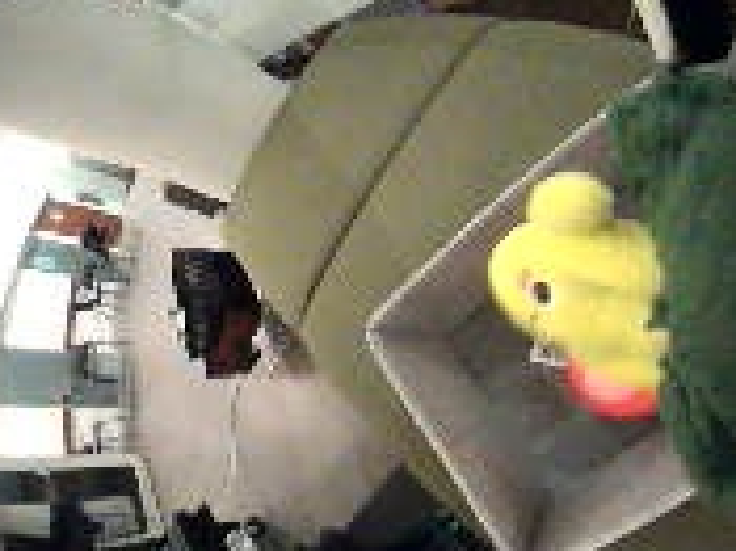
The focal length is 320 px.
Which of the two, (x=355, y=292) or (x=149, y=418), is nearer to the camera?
(x=355, y=292)

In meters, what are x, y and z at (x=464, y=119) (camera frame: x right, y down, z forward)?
(0.142, -0.250, 0.468)

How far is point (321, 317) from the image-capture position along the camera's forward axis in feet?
1.853

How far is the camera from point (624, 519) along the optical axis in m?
0.118

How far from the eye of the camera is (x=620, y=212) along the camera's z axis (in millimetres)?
279

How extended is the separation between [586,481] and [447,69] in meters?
0.654

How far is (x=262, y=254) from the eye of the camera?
2.445 feet

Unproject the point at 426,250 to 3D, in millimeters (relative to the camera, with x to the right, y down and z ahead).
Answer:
(83, -38, 452)

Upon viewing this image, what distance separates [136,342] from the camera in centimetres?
342.5

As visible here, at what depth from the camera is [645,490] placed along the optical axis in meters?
0.130

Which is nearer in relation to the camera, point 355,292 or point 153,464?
point 355,292

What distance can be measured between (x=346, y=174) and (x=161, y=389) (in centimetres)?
286.3

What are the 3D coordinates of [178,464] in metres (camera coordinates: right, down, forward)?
(-1.578, 1.400, 2.048)

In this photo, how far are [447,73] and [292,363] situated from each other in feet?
3.831

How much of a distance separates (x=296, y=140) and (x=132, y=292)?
455.1cm

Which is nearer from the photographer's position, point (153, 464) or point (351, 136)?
point (351, 136)

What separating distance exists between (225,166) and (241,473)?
1468 mm

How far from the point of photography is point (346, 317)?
1.725 feet

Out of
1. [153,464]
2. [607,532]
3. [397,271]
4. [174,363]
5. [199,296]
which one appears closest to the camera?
[607,532]

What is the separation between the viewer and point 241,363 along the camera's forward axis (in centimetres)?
119.9

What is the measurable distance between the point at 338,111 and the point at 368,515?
86.2 cm

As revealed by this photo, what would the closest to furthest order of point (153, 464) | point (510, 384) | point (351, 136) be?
1. point (510, 384)
2. point (351, 136)
3. point (153, 464)

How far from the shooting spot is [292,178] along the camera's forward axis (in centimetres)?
73.8
